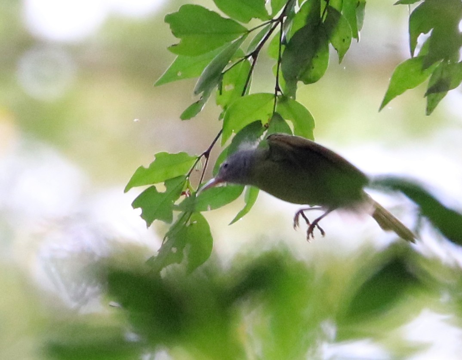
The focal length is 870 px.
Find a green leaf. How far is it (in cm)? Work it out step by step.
Position in the image: (201, 30)
Edges: (170, 29), (246, 31)
Span in pixels = sqrt((246 - 170)^2 + (31 - 29)^2) = 76 px
Real span ≈ 4.2 cm
Distance = focal length * real span / span in pixels = 870 * 4.2 / 76 = 48.1 cm
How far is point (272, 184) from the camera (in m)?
0.588
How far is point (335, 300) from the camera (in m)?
0.286
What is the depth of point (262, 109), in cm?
49.8
